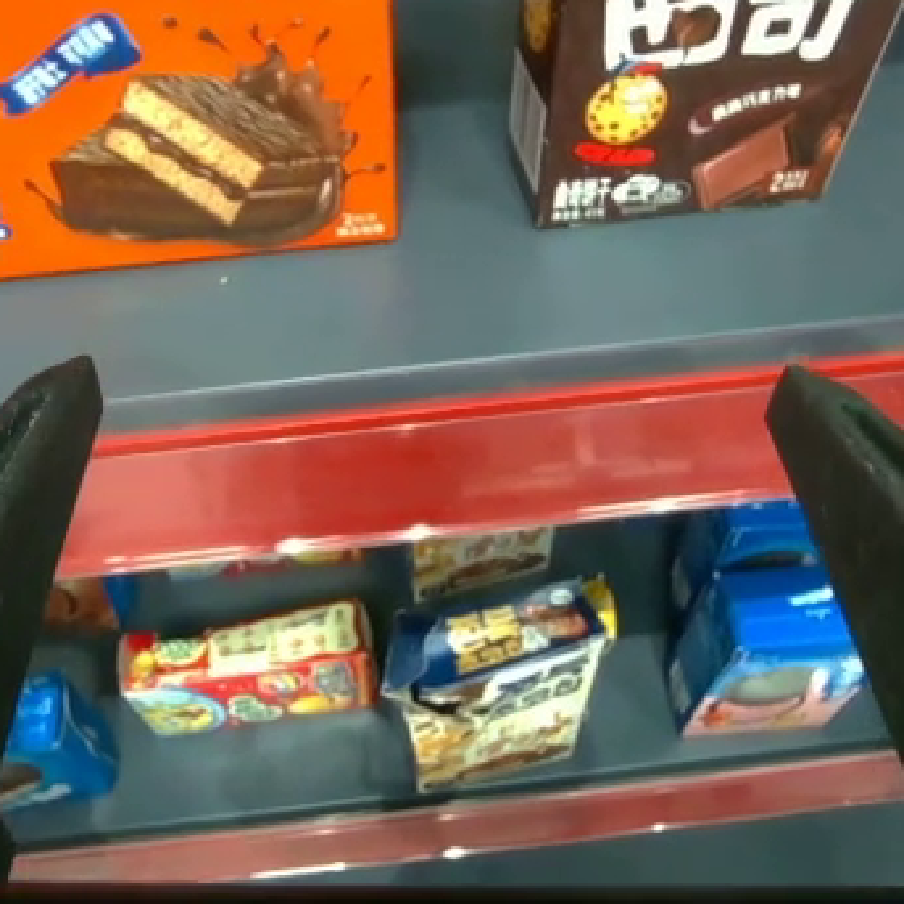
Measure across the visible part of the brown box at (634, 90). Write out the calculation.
Actual size ≈ 9.6 cm
Edges: (512, 90), (863, 90)
Size in the image = 863 − 512 = 351 px
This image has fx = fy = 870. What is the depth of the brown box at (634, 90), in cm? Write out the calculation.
Distance = focal length × actual size ÷ size in the image = 870 × 9.6 ÷ 351 = 23.8 cm
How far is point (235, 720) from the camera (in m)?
0.53
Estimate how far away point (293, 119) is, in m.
0.22
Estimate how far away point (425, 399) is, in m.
0.23
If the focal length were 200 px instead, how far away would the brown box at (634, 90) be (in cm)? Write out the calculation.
Distance = focal length × actual size ÷ size in the image = 200 × 9.6 ÷ 351 = 5.5 cm
